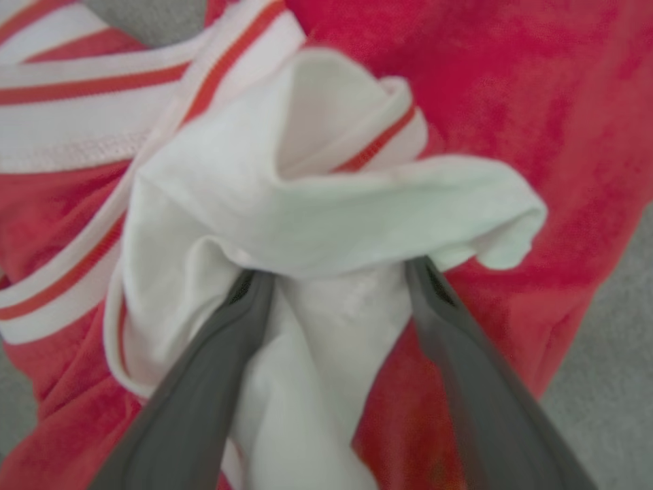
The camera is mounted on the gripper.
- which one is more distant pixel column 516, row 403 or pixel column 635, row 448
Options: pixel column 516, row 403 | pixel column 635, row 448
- pixel column 635, row 448
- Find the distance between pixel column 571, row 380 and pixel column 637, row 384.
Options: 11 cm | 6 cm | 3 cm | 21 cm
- 3 cm
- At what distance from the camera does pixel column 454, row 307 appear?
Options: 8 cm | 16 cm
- 8 cm
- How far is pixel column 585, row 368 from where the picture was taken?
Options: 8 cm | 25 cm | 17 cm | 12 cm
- 12 cm
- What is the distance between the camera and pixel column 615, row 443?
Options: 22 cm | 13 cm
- 13 cm
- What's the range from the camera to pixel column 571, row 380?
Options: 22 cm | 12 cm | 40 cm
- 12 cm
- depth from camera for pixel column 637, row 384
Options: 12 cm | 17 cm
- 12 cm
